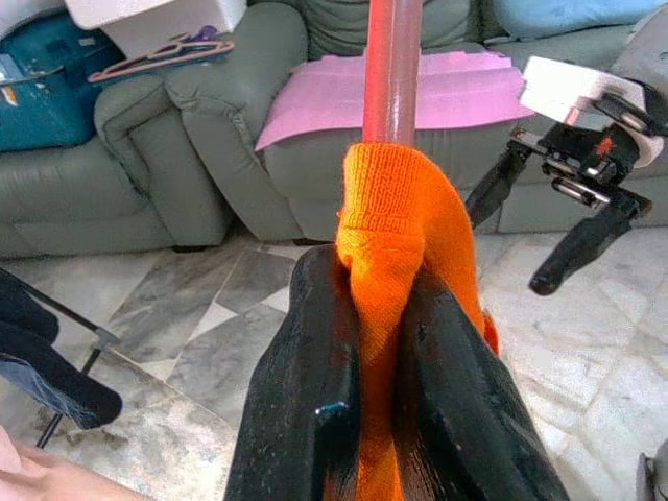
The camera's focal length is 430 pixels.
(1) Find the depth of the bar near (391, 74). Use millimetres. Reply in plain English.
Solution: Measured from the camera, the bar near (391, 74) is 76 millimetres away.
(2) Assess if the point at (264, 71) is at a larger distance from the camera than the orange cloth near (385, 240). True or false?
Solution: True.
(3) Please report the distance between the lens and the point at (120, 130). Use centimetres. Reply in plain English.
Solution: Seen from the camera, the point at (120, 130) lies at a depth of 103.2 centimetres.
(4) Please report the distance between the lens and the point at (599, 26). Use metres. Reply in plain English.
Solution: The point at (599, 26) sits 1.030 metres from the camera.
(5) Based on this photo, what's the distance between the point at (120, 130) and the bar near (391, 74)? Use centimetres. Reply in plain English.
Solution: A straight line from the point at (120, 130) to the bar near (391, 74) would be 113.0 centimetres long.
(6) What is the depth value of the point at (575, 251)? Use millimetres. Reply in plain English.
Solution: The distance between the lens and the point at (575, 251) is 234 millimetres.
